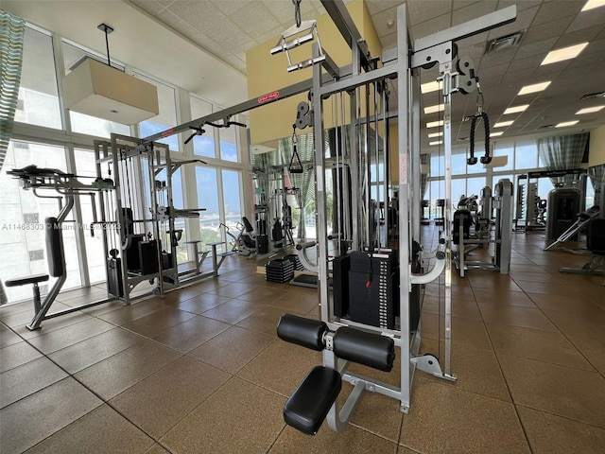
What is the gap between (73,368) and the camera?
2154 millimetres

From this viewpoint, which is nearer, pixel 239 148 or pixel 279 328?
pixel 279 328

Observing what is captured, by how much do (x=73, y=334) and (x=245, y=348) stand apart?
6.60 feet

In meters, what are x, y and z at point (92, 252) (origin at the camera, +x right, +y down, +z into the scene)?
(-3.91, 0.47, 4.69)

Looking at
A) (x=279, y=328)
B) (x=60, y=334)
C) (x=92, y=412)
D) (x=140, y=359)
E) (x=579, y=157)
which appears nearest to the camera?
(x=279, y=328)

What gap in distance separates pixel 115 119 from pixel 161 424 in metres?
4.46

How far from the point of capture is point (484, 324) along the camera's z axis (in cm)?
256

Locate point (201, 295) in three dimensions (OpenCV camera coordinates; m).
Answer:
(-1.53, 1.04, 3.85)

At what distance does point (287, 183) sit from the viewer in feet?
26.3

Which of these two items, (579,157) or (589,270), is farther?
(579,157)

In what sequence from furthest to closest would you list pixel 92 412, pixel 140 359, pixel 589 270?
pixel 589 270
pixel 140 359
pixel 92 412

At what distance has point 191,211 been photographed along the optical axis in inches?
171

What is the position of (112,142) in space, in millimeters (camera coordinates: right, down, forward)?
(-2620, -1169, 3488)

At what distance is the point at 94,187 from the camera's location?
10.8ft

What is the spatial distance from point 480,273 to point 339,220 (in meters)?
3.64

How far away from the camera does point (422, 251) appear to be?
207cm

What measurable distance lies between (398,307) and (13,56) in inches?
219

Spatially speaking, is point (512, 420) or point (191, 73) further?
point (191, 73)

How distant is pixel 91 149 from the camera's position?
4.64 m

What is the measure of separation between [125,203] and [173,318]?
2.54 m

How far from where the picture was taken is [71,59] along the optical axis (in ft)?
14.2

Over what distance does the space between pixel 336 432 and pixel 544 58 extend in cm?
684

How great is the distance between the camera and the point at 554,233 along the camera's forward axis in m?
7.14
